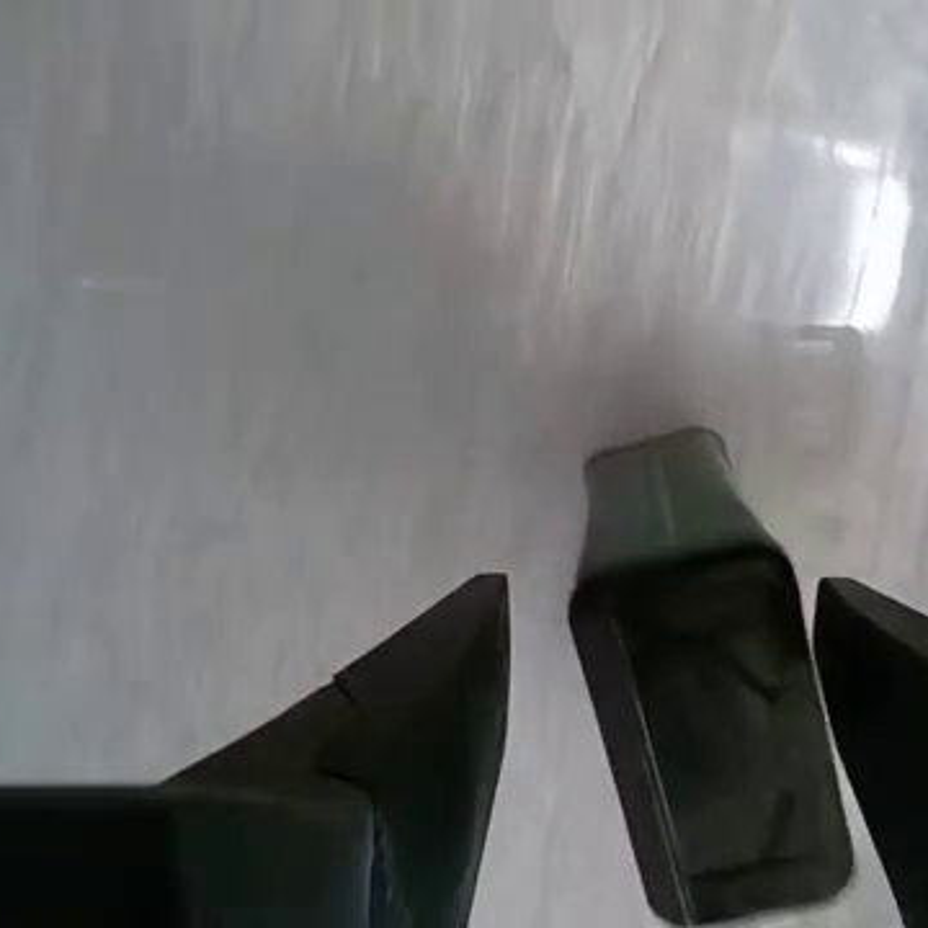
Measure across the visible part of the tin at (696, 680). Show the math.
Actual size ≈ 2.9 cm
Edges: (593, 706), (810, 652)
Size in pixels = sqrt((810 - 593)^2 + (706 - 652)^2) = 224 px
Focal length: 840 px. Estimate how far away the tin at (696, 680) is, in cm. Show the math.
Distance = focal length * actual size / size in pixels = 840 * 2.9 / 224 = 10.9 cm
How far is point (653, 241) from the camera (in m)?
0.181
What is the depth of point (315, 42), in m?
0.175
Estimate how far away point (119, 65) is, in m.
0.177
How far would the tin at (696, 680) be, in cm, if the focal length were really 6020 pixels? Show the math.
Distance = focal length * actual size / size in pixels = 6020 * 2.9 / 224 = 77.9 cm
